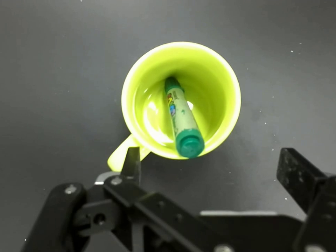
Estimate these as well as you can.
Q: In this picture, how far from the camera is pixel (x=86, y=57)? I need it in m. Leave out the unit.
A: 0.287
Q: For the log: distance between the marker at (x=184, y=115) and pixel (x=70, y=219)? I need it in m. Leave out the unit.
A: 0.117
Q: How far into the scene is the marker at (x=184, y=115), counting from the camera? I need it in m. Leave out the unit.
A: 0.190
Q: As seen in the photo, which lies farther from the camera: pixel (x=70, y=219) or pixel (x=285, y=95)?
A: pixel (x=285, y=95)
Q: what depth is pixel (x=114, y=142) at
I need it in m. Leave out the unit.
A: 0.279
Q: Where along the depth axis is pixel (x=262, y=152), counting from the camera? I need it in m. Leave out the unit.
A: 0.278
